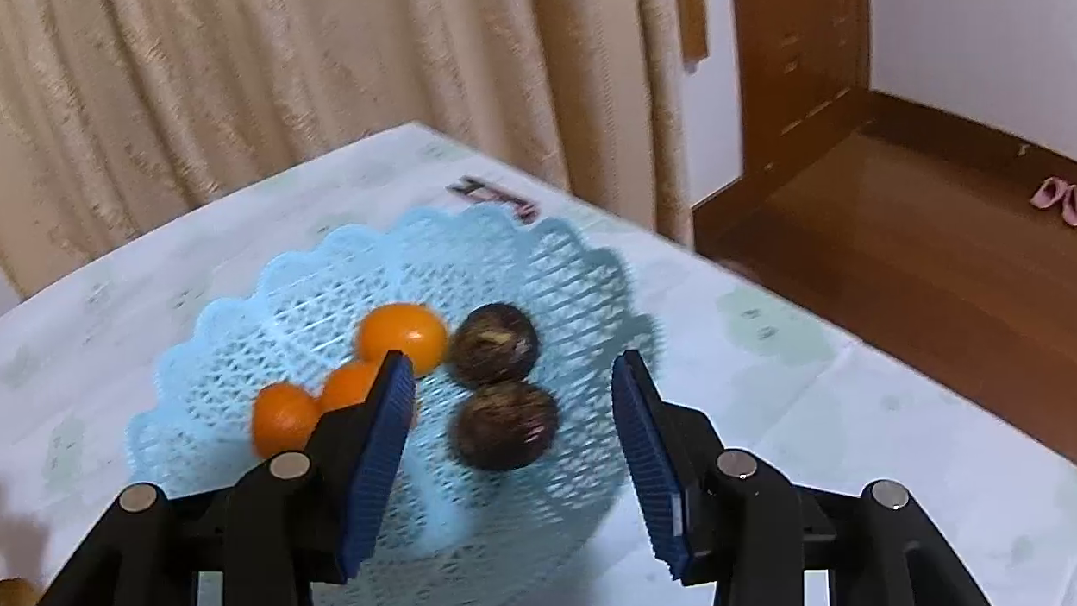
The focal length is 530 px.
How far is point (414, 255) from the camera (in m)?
0.27
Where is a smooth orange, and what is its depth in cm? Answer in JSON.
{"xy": [401, 326], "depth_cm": 23.0}
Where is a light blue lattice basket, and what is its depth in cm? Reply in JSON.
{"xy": [468, 540], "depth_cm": 16.6}
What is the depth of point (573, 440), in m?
0.18
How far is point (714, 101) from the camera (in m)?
1.29
